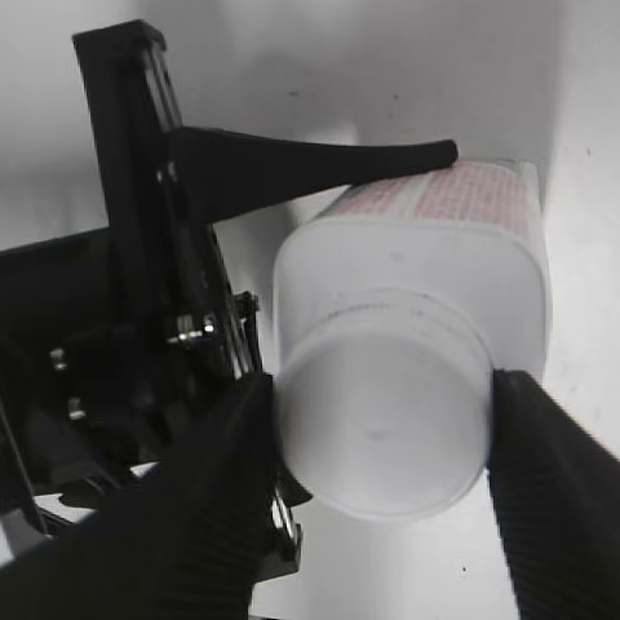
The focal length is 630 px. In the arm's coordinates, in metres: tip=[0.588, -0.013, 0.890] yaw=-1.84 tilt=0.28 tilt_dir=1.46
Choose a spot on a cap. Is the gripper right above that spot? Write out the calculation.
Cap: pixel (382, 433)
Where the gripper would land: (385, 419)
Offset right in the image ≈ 0.003 m
Offset up in the image ≈ 0.010 m, ignoring height (the point only appears below the landing spot because of the viewpoint)
Image right, in the arm's axes = (cos(yaw), sin(yaw)) = (cos(-1.84), sin(-1.84)) = (-0.266, -0.964)
Image up, in the arm's axes = (-sin(yaw), cos(yaw)) = (0.964, -0.266)
Move = offset right · image right + offset up · image up = 0.003 · (-0.266, -0.964) + 0.010 · (0.964, -0.266) = (0.009, -0.006) m
Goal = tip + move = (0.588, -0.013) + (0.009, -0.006) = (0.597, -0.019) m
Distance to move = √(0.009² + (-0.006)²) = 0.011 m
Lined up (within 0.02 m)? 0.011 < 0.02, so yes
